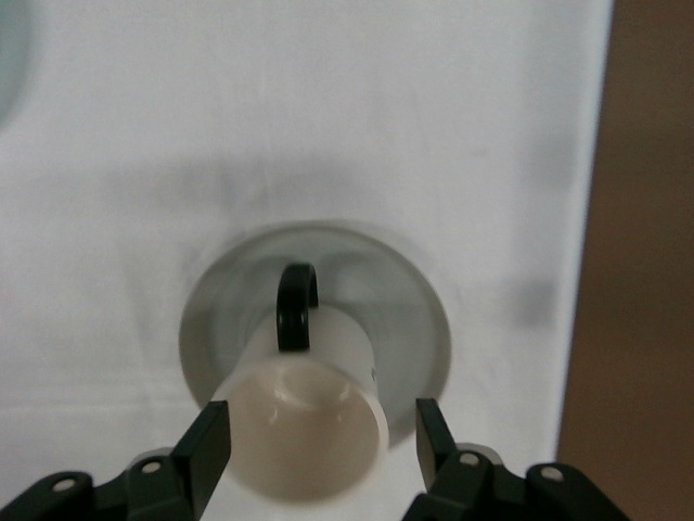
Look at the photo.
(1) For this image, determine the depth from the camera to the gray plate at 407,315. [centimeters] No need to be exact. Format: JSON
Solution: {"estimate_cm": 27}
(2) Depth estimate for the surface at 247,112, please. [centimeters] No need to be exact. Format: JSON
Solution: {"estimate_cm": 24}
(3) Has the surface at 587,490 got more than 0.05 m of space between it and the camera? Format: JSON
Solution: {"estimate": true}
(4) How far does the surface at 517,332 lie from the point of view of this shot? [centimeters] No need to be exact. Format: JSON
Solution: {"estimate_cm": 27}
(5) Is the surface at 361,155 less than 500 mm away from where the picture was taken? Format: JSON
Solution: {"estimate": true}
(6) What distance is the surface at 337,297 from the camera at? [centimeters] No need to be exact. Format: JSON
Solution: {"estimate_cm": 26}
